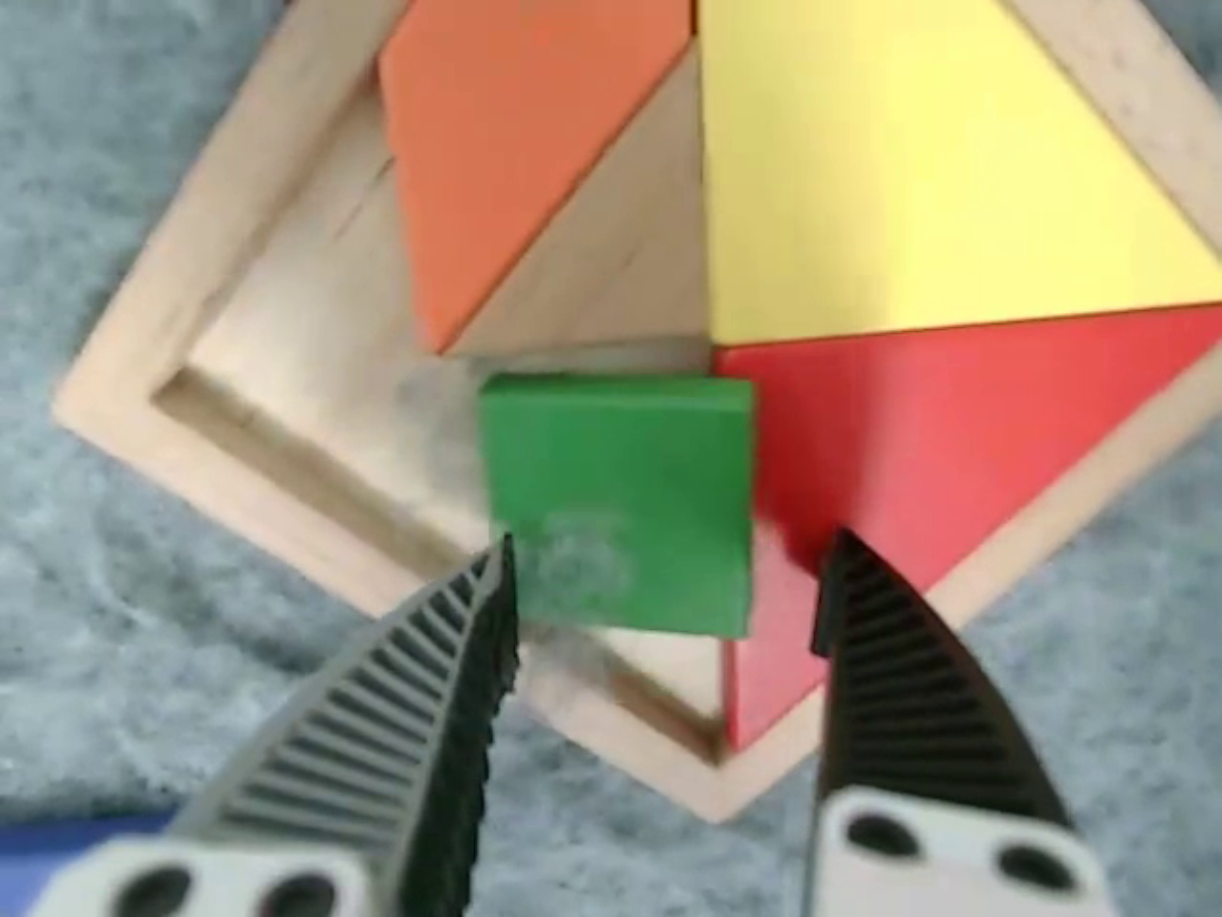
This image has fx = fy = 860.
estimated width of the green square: 3.6 centimetres.
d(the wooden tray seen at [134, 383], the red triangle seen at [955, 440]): 11.2 centimetres.
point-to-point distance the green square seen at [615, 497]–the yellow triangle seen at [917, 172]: 5.6 centimetres.
